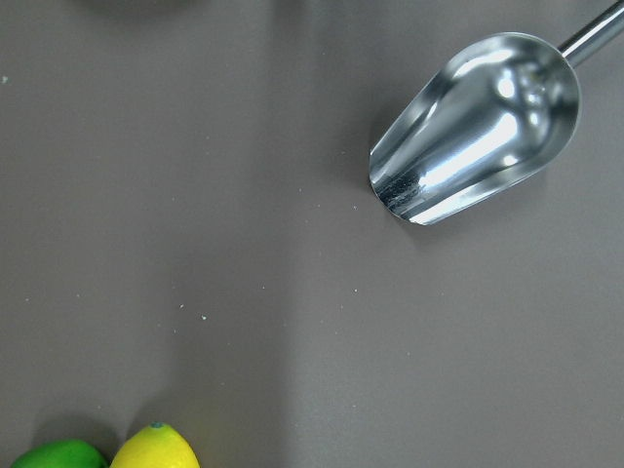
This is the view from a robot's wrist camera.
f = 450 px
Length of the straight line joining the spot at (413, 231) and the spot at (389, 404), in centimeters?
From the spot at (413, 231) to the spot at (389, 404) it is 13.2 cm.

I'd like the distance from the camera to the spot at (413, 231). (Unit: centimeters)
Measured from the camera, the spot at (413, 231) is 34.2 cm away.

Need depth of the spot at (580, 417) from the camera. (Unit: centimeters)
From where the picture was taken, the spot at (580, 417) is about 33.5 cm away.

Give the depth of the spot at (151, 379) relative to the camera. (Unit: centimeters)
The camera sees the spot at (151, 379) at a depth of 35.1 cm.

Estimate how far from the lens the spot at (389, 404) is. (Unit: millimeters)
In camera coordinates, the spot at (389, 404) has a depth of 342 mm.

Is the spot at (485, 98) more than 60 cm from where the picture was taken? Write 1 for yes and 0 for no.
0

